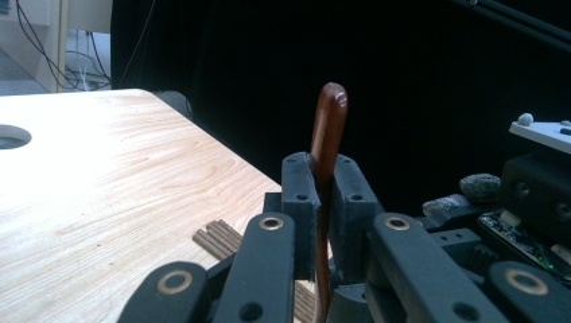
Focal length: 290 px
Distance of the spot at pixel (23, 55) from the lens? Give it in metres.
=> 1.418 metres
Could you estimate how far the spot at pixel (554, 176) is from the camera? Give it in metres.
=> 0.135 metres
How far off is the spot at pixel (125, 111) from whoever took this picture? Give it in metres.
=> 0.466 metres
Work out whether the spot at pixel (133, 232) or the spot at pixel (323, 28) is the more distant one.
=> the spot at pixel (323, 28)
What's the depth of the spot at pixel (148, 213) in this frame? Give it in metres.
=> 0.321 metres
distance camera the spot at pixel (236, 117)
Give it in metres.
=> 1.385 metres
What is the direct line distance between the spot at pixel (133, 232) and the spot at pixel (148, 213)? Give it in metres.
=> 0.030 metres
